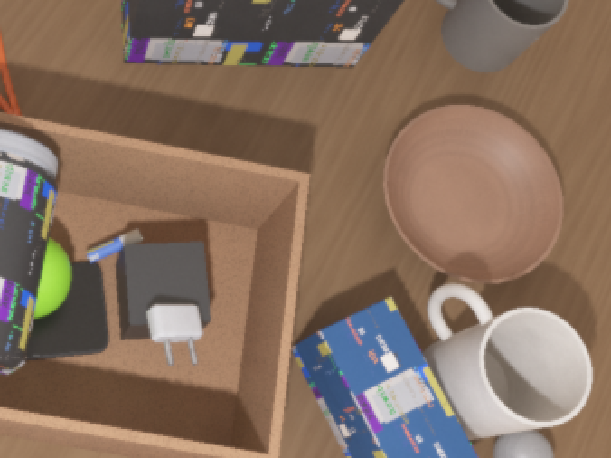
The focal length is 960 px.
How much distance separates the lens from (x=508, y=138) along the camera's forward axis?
2.774 ft

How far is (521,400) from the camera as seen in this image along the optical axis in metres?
0.774

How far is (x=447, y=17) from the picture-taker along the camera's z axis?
2.879 ft

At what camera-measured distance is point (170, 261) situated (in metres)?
0.686

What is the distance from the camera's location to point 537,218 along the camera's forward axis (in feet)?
2.742

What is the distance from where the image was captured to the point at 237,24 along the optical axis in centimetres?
74.7
